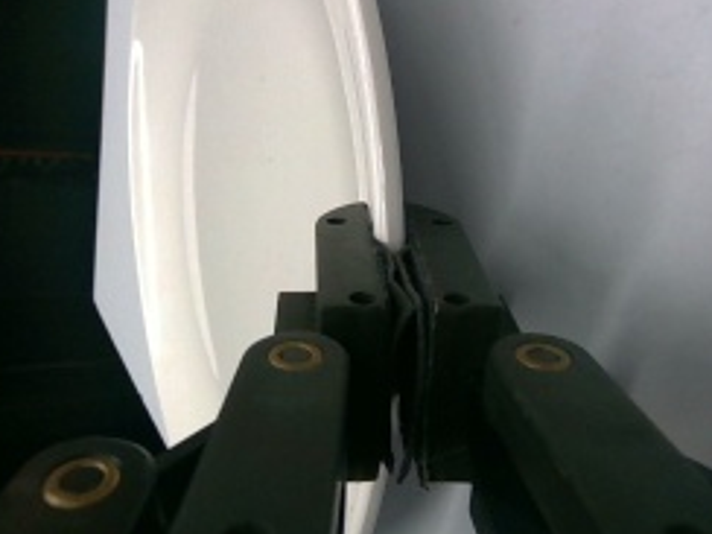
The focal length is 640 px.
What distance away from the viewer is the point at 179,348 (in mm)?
256

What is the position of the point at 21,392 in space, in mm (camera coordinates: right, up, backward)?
(-695, -261, -1291)

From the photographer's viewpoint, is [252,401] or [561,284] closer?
[252,401]

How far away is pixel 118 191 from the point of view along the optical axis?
0.368 meters

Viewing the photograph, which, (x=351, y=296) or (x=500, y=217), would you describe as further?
(x=500, y=217)

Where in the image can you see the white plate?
(234,185)

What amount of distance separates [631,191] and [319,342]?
55 millimetres

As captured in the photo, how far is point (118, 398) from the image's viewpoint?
4.581ft

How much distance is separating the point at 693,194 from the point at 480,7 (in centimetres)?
5.6

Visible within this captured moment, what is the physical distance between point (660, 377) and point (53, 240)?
4.886 feet

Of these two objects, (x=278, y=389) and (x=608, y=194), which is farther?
(x=608, y=194)

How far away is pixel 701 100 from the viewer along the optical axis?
8.8 cm

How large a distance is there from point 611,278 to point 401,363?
3.8 cm

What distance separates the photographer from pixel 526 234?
11.8cm

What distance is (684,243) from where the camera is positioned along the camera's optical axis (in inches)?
3.62

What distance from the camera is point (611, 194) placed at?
0.101m

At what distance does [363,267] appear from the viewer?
0.320ft

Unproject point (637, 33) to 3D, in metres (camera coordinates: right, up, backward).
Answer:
(0.042, 0.035, -0.096)
